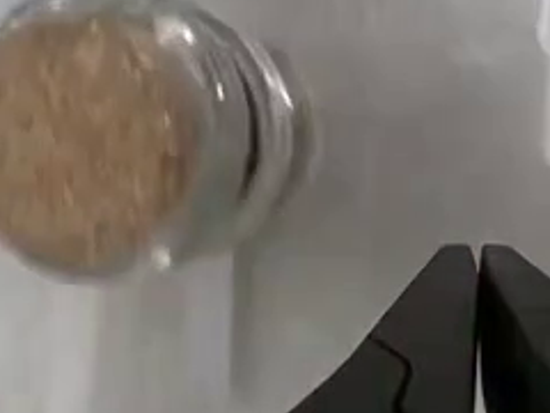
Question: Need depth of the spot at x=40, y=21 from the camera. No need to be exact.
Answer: Its depth is about 9 centimetres.

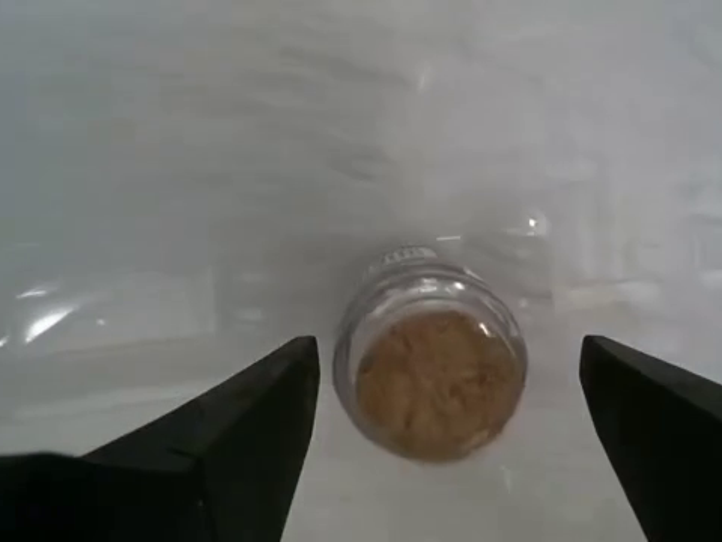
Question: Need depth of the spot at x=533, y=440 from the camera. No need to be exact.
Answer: Its depth is about 16 centimetres.

